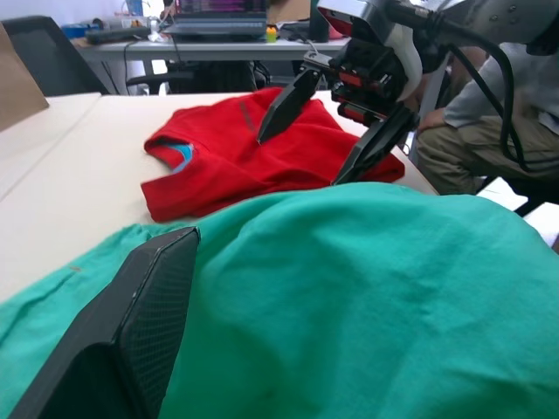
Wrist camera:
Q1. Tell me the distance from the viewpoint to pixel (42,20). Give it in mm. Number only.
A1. 883

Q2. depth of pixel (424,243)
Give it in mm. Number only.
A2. 92

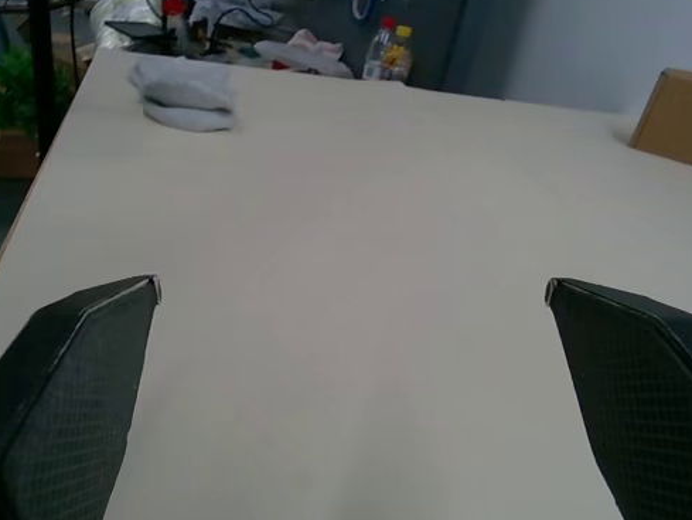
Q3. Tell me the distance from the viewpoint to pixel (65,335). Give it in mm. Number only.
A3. 68

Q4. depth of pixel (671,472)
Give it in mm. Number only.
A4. 69

